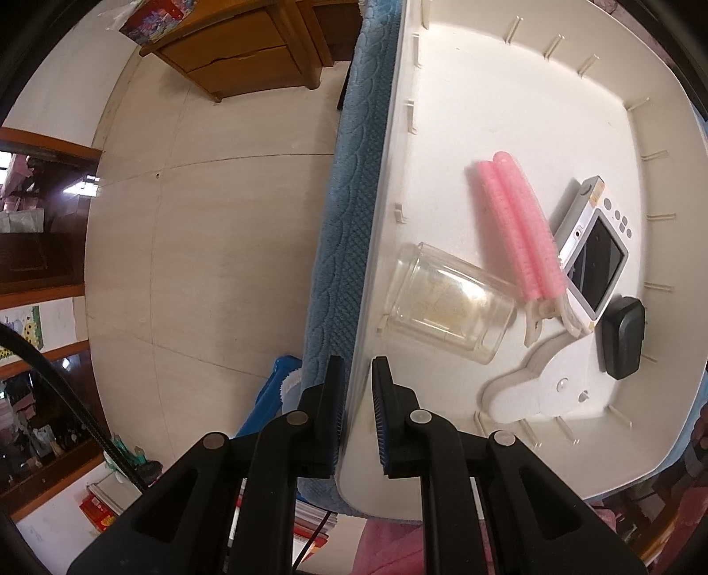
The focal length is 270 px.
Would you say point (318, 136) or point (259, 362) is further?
point (259, 362)

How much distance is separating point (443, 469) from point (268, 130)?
106.8 centimetres

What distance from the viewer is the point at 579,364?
131mm

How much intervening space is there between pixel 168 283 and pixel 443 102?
116.5cm

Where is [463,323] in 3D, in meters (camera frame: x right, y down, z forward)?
(0.067, 0.017, 0.157)

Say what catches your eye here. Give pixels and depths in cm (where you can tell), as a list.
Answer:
- black case [622,338]
- tiled floor [212,220]: 88.7 cm
- pink hair clip [517,230]: 12.0 cm
- wooden cabinet [248,48]
- clear glass jar [447,303]
- white plastic bin [465,110]: 13.9 cm

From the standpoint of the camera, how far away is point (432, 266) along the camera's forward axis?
155 mm

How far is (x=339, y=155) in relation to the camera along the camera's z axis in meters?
0.158

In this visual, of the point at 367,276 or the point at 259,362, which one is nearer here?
the point at 367,276

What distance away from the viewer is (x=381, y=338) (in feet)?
0.535

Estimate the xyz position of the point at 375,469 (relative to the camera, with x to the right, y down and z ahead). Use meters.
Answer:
(0.008, 0.069, 0.093)

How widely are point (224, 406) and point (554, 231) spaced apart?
1186 mm

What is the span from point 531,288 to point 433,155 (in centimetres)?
9.7

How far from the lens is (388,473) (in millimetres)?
67

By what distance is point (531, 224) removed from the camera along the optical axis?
0.369 feet

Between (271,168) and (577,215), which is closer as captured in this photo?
(577,215)

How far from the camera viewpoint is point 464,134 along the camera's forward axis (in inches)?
5.58

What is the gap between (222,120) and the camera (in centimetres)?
84.4
